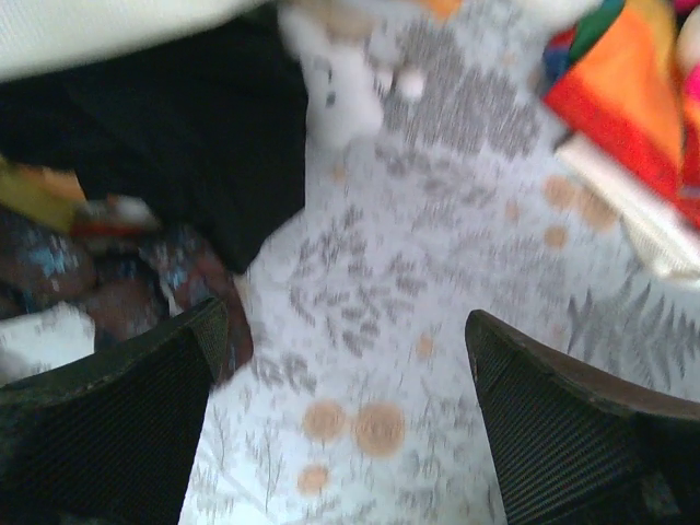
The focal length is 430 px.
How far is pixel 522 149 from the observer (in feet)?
1.149

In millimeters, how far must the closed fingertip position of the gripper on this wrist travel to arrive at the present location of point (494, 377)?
54

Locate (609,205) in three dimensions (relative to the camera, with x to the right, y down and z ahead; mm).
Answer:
(221, -55, 357)

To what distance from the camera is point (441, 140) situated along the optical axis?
1.118 ft

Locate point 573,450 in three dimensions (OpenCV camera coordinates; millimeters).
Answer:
(42, 34, 79)

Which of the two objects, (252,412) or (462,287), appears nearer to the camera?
(252,412)

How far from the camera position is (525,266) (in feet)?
1.125

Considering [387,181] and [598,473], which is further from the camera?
[387,181]

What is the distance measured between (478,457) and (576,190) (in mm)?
231

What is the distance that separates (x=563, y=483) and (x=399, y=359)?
235mm

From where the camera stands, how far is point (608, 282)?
0.355 metres

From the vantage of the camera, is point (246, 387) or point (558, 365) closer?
point (558, 365)

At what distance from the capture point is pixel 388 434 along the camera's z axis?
30.9 cm

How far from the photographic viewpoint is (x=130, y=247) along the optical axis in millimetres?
252

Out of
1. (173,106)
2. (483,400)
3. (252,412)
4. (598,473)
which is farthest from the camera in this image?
(252,412)

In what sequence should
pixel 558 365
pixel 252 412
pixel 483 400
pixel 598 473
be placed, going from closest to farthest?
pixel 598 473 < pixel 558 365 < pixel 483 400 < pixel 252 412

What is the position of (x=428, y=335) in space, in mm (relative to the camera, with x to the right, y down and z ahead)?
(60, 49, 322)

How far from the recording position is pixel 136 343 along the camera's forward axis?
102mm

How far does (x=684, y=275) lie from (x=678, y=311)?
0.035m

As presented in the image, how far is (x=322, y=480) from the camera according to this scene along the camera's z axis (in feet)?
0.968

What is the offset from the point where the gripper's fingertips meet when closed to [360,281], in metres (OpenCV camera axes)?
(0.010, -0.007, 0.167)

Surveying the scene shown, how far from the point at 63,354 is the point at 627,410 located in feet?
0.989

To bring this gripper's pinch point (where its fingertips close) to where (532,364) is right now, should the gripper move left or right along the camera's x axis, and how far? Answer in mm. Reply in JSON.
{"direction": "right", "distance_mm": 44}

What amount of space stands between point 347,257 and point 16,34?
0.707 feet

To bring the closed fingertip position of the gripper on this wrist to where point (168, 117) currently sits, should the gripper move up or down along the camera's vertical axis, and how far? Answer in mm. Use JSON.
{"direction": "up", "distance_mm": 98}

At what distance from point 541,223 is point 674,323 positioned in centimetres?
14.6

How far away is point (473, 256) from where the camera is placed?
1.101 feet
